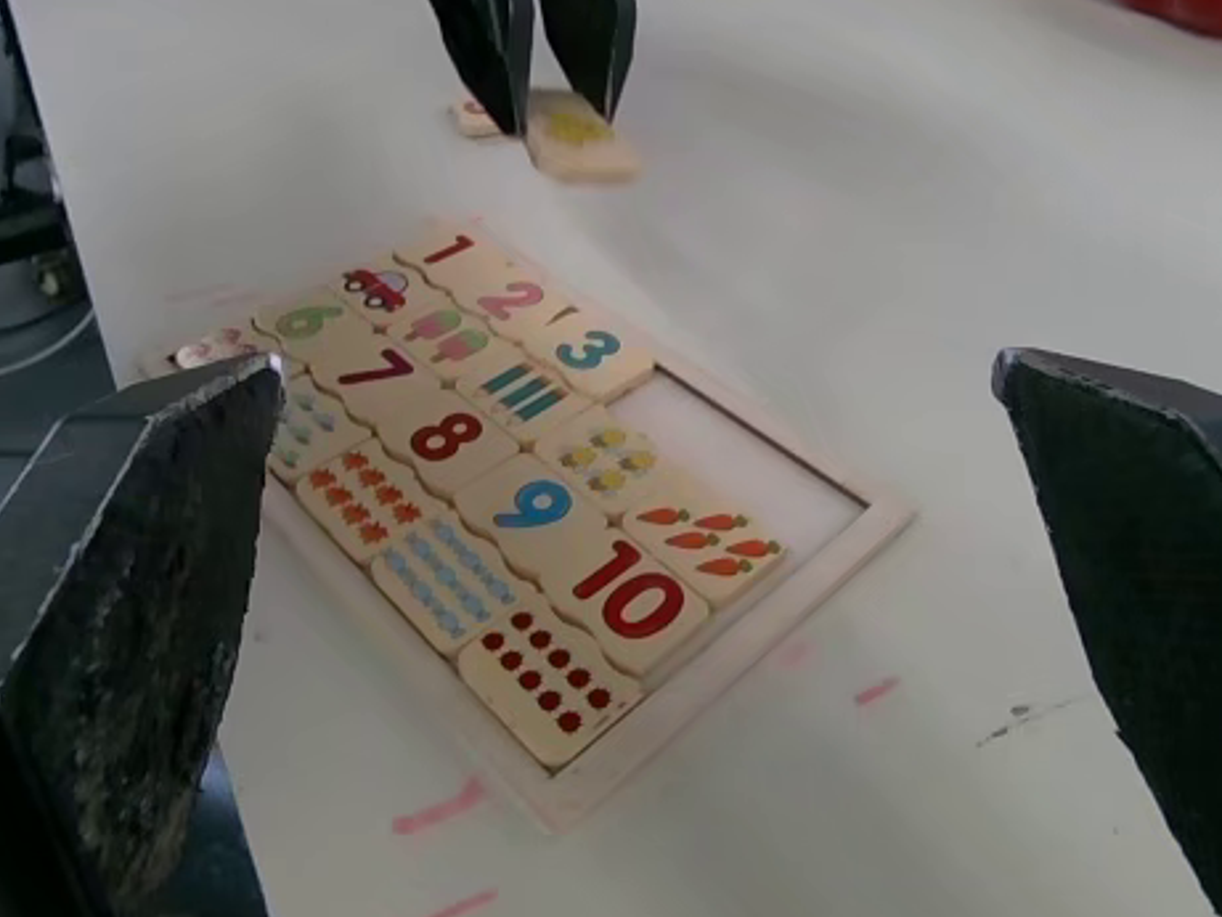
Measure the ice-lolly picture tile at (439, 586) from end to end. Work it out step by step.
True size: about 2.7 cm
Endpoints: (406, 617), (486, 544)
Size in the image = sqrt((486 - 406)^2 + (617 - 544)^2) = 108 px
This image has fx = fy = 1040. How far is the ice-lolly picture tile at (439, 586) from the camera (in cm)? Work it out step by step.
Distance = focal length * true size / size in the image = 1040 * 2.7 / 108 = 26.0 cm
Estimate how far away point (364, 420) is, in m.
0.300
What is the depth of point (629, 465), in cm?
28.3
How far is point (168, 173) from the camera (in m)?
0.424
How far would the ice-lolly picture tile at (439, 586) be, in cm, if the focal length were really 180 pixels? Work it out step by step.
Distance = focal length * true size / size in the image = 180 * 2.7 / 108 = 4.5 cm
